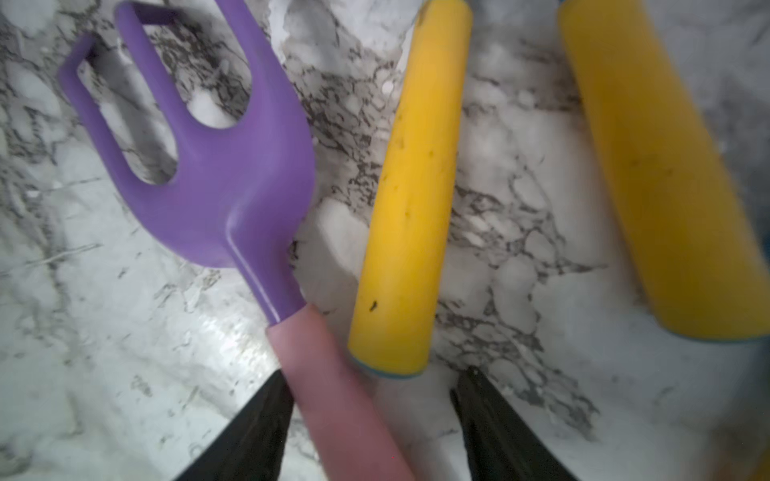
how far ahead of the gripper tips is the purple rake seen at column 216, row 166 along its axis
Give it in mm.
approx. 19 mm

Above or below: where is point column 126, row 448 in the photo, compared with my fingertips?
below

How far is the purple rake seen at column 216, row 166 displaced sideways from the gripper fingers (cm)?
left 4.9 cm

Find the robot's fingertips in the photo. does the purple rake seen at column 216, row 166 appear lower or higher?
higher

